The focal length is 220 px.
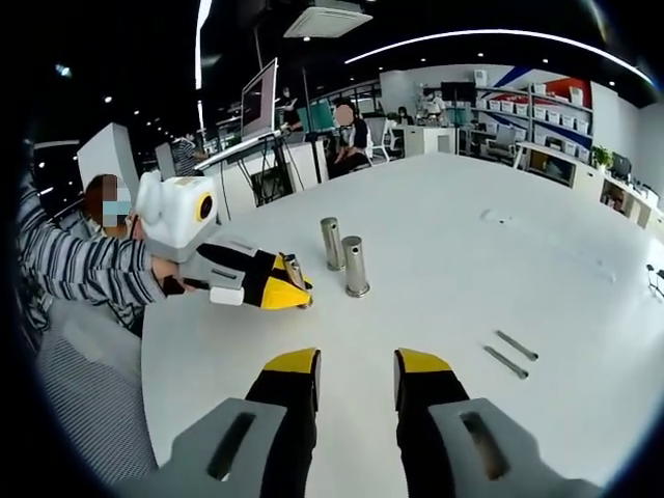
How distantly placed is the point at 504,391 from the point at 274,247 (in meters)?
0.357

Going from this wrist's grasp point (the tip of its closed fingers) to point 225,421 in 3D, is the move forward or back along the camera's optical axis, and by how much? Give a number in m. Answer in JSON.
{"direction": "back", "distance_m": 0.078}

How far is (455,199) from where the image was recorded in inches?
16.47

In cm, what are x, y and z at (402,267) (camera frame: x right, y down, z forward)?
(7.0, 1.6, 26.4)

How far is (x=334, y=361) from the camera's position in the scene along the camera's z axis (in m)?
0.172

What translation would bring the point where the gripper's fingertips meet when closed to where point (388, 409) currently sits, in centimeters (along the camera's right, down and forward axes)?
(2.8, 5.3, 0.5)

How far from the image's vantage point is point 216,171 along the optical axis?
5.304 feet

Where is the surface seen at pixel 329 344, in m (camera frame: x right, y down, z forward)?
(-0.015, 0.083, 0.188)

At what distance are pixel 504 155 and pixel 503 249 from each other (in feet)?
13.914

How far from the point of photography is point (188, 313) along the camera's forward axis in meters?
0.235

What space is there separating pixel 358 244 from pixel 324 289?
3.08 inches

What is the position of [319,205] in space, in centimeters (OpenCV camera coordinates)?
(-5.7, -10.4, 46.7)

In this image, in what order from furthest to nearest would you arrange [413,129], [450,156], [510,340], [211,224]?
1. [413,129]
2. [450,156]
3. [211,224]
4. [510,340]

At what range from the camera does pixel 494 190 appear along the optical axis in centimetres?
45.1

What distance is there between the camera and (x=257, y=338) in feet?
0.655

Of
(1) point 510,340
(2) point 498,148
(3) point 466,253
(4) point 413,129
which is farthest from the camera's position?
(2) point 498,148

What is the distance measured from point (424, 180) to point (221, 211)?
1833mm

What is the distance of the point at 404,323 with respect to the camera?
0.196 metres

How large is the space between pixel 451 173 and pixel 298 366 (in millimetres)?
673

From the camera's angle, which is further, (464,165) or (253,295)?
(464,165)

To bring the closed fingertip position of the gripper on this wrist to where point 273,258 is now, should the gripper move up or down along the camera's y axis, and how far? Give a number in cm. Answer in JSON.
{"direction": "up", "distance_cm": 5.7}

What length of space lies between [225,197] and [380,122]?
1834 mm

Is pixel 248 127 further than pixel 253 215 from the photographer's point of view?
Yes

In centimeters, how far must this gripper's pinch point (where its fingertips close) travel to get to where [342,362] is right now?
5.5

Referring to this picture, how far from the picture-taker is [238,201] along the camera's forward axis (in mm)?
1797

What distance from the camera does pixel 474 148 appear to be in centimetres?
373.3

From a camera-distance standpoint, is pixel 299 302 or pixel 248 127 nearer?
pixel 299 302
